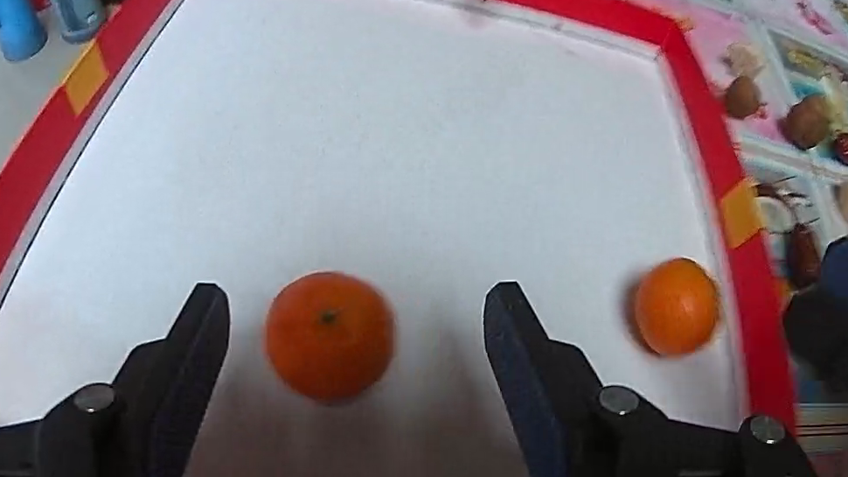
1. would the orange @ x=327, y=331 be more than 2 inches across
no
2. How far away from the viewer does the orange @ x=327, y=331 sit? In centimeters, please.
12 centimeters
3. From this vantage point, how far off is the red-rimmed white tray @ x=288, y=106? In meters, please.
0.21 meters
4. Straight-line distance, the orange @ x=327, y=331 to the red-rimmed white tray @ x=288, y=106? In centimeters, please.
11 centimeters
